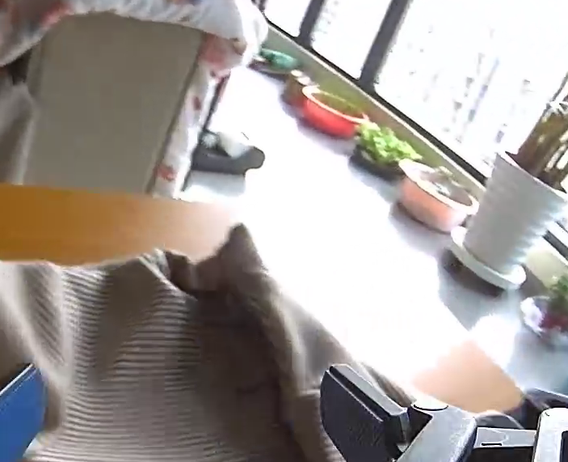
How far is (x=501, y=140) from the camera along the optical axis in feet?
8.420

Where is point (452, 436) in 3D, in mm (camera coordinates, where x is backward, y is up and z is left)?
(-93, -33, -28)

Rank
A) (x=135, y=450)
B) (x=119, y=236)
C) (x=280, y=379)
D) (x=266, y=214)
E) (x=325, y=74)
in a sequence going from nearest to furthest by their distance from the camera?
1. (x=135, y=450)
2. (x=280, y=379)
3. (x=119, y=236)
4. (x=266, y=214)
5. (x=325, y=74)

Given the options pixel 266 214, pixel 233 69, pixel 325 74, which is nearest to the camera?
pixel 233 69

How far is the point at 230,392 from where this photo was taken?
0.302 metres

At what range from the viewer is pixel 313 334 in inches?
13.16

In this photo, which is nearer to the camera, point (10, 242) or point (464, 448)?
point (464, 448)

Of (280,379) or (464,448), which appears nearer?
(464,448)

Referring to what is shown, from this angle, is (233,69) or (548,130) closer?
(233,69)

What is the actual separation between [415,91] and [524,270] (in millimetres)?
1188

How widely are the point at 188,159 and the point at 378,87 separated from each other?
2.361 m

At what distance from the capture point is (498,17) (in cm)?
253.8

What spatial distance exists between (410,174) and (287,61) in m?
1.372

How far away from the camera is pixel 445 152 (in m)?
2.689

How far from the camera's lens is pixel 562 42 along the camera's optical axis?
2.264 metres

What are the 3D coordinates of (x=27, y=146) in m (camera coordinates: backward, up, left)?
(-0.770, 0.118, 0.349)

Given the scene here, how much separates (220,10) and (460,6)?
227.1cm

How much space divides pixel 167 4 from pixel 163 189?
340 mm

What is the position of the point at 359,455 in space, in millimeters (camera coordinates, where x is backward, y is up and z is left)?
(-118, -46, -17)

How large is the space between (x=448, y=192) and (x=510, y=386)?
2023mm

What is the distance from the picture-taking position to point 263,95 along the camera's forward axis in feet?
9.857

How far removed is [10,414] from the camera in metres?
0.108

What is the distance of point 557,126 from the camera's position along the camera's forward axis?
1.878 m
